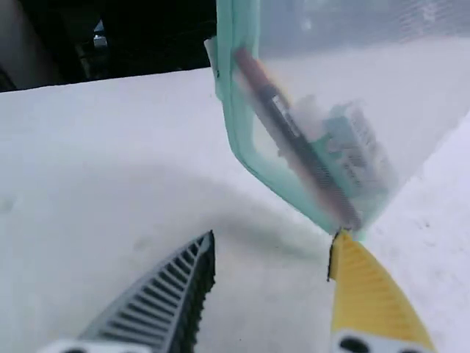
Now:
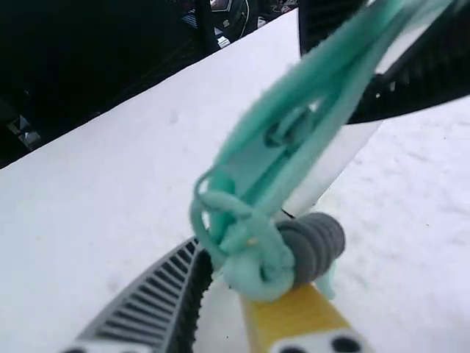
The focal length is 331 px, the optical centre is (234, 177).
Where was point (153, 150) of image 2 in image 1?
[215, 123]
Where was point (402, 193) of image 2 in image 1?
[457, 269]
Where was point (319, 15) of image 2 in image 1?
moved
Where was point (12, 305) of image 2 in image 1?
[32, 217]
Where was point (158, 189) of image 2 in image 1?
[208, 163]
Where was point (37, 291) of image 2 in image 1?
[61, 213]
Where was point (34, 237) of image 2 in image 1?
[75, 161]
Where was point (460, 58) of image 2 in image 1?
moved
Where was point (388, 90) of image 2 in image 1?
moved
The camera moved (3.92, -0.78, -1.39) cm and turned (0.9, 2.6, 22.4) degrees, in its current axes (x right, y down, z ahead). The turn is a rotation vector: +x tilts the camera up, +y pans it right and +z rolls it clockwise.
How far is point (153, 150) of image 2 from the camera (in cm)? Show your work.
Match in image 1: (215, 123)
Lens distortion: small
With the camera's turn undone = (215, 123) rotated by (-0.9, -2.6, -22.4) degrees = (182, 142)
Shift in x = 182 - 153 = 29 px
Pixels from centre = 182 - 234 = -52 px
Depth = (focal length * move right - pixels from centre * move ahead) / shift = (331 * 3.92 - (-52) * (-1.39)) / 29 = (1297.52 - 72.28) / 29 = 1225.24 / 29 = 42.2 cm
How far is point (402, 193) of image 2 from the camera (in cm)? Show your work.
Match in image 1: (457, 269)
Lens distortion: small
With the camera's turn undone = (457, 269) rotated by (-0.9, -2.6, -22.4) degrees = (455, 185)
Shift in x = 455 - 402 = 53 px
Pixels from centre = 455 - 234 = 221 px
Depth = (focal length * move right - pixels from centre * move ahead) / shift = (331 * 3.92 - 221 * (-1.39)) / 53 = (1297.52 - (-307.19)) / 53 = 1604.71 / 53 = 30.3 cm
